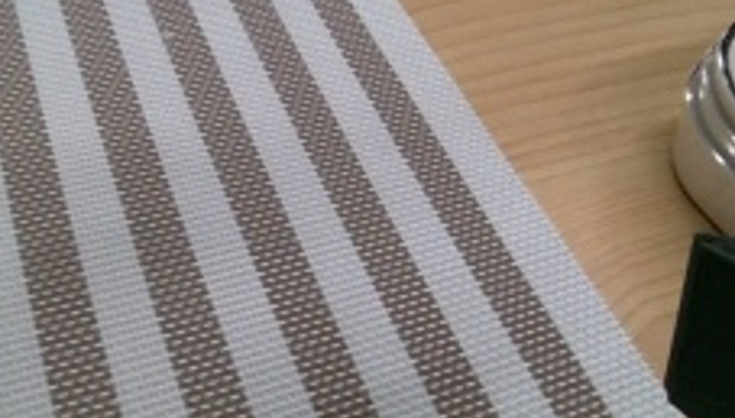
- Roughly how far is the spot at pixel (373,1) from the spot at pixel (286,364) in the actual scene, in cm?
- Around 11.6 cm, point to point.
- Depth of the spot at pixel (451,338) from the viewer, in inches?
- About 5.8 in.
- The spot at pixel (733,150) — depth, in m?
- It's 0.170 m away.
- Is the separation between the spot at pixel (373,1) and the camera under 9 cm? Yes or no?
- no
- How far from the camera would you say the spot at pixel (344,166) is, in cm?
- Around 16.8 cm.
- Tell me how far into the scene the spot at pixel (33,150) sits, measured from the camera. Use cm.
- Depth: 14.9 cm.
